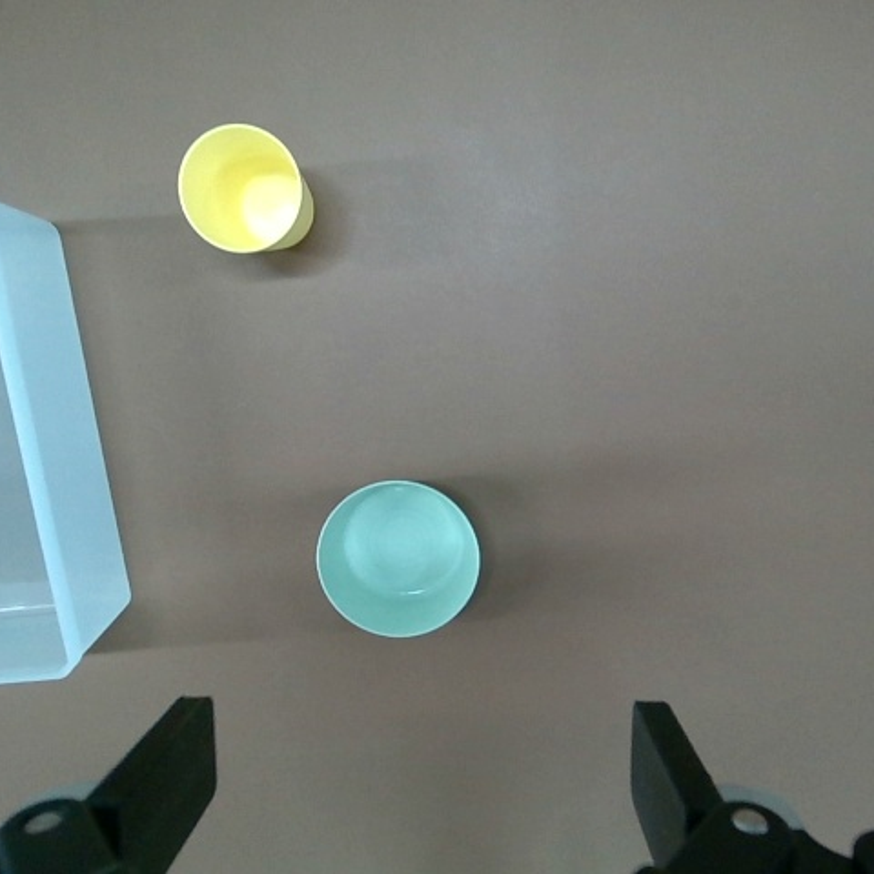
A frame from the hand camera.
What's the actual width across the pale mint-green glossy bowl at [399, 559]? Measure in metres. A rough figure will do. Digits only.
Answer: 0.12
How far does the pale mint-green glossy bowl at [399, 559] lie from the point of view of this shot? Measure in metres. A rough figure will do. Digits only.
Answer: 0.57
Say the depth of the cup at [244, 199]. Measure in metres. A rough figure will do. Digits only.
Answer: 0.51
